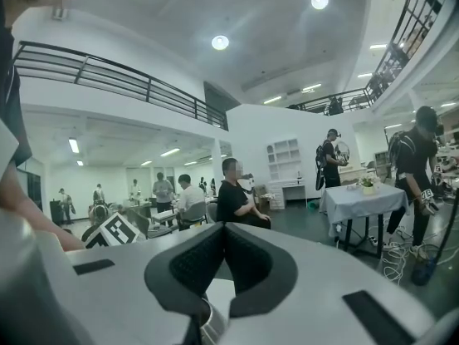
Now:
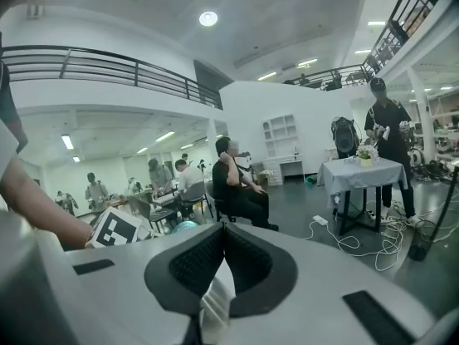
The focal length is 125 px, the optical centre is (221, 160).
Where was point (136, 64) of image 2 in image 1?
[149, 80]
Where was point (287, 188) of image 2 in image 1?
[289, 212]
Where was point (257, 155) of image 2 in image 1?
[260, 177]
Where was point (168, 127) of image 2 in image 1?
[174, 144]
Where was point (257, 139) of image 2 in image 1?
[261, 161]
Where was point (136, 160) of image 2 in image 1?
[139, 171]
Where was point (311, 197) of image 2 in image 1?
[313, 223]
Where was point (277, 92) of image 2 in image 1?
[282, 116]
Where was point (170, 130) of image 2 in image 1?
[176, 147]
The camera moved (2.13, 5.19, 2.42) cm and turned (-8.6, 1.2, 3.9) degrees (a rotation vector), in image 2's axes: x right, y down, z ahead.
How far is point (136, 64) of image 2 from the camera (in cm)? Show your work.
Same point in image 1: (149, 80)
Lens distortion: too large to triangulate
Depth by eye ≈ 238.4 cm
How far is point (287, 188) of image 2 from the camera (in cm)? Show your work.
Same point in image 1: (289, 212)
Lens distortion: too large to triangulate
Depth by eye ≈ 323.9 cm
